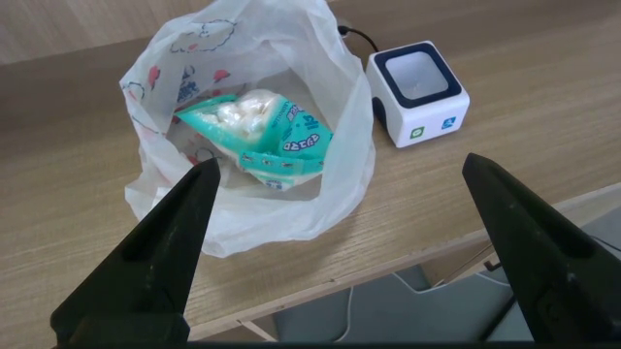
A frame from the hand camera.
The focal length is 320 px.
distance from camera to the bag seen at <339, 166>: 282 millimeters
the point at <515, 163> to the bag seen at <339, 166> straight line: 251 millimeters
the point at <283, 229> depth: 262 millimeters
range to the point at <81, 125>: 414 millimeters
the point at <81, 125> → the point at <283, 229> length: 341 millimeters
range to the point at <388, 232>: 342 millimeters
the point at <515, 163> distance from viewpoint: 391 millimeters
proximity winner the point at <263, 250> vs the point at <238, 199>: the point at <238, 199>
